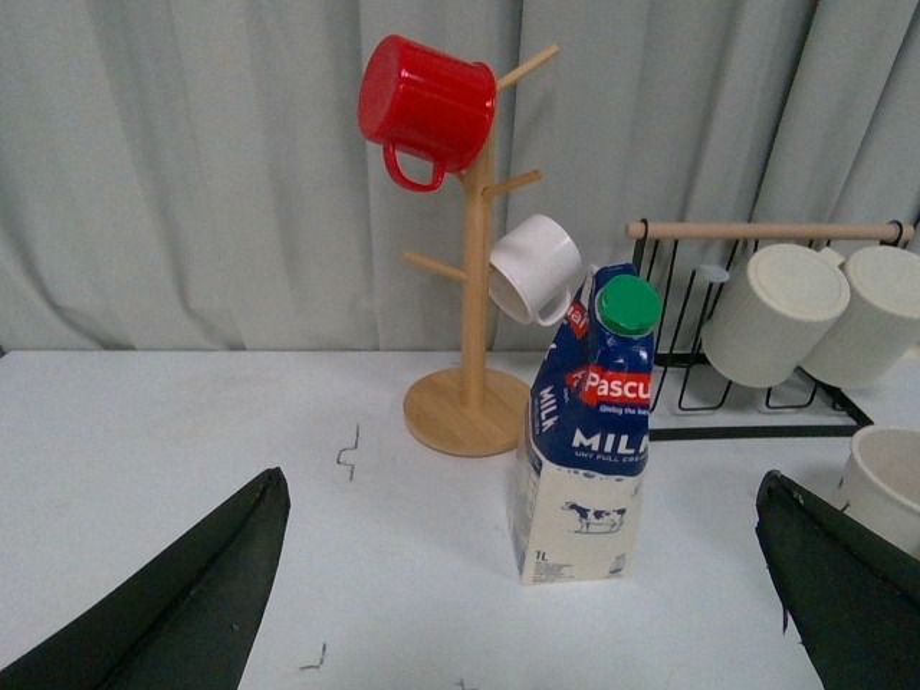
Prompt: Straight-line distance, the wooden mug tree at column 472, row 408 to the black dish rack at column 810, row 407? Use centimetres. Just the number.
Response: 32.8

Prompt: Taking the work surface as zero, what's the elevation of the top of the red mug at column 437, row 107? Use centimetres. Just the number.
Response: 30.5

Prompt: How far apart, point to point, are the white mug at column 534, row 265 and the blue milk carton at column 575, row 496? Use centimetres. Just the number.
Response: 20.4

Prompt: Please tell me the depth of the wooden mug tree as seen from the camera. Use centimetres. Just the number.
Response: 52.1

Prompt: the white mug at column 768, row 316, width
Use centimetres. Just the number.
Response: 7.7

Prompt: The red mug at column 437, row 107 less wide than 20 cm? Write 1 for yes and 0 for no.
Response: 1

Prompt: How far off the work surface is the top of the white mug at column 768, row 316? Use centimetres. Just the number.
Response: 16.9

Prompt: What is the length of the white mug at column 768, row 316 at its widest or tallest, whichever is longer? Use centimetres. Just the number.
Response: 12.0

